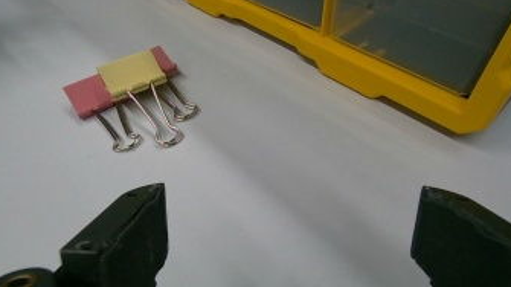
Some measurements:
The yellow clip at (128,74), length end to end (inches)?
1.6 inches
